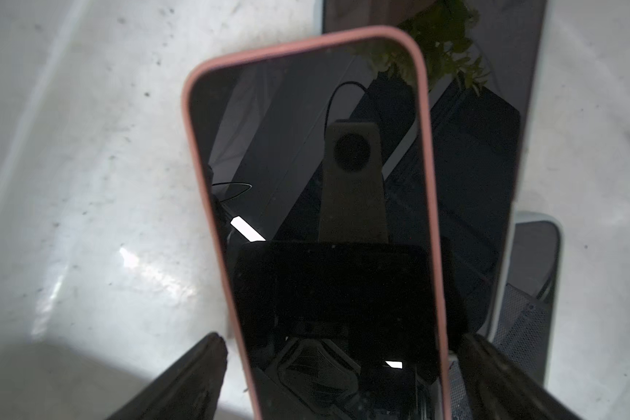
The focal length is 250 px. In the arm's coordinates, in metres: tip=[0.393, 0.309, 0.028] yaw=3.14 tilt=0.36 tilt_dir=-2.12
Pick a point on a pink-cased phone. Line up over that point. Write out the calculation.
Pink-cased phone: pixel (334, 39)
Going straight down, the gripper lands at: (339, 326)
Offset right in the picture ≈ -0.003 m
Offset up in the picture ≈ 0.103 m
Picture right, in the arm's axes = (cos(yaw), sin(yaw)) = (cos(3.14), sin(3.14)) = (-1.000, 0.002)
Picture up, in the arm's axes = (-sin(yaw), cos(yaw)) = (-0.002, -1.000)
Move = offset right × picture right + offset up × picture up = -0.003 × (-1.000, 0.002) + 0.103 × (-0.002, -1.000) = (0.003, -0.103) m
New position = tip + move = (0.393, 0.309) + (0.003, -0.103) = (0.396, 0.206) m
Distance to move = √(0.003² + (-0.103)²) = 0.103 m
Lined up before the move (within 0.02 m)? 0.103 ≥ 0.02, so no
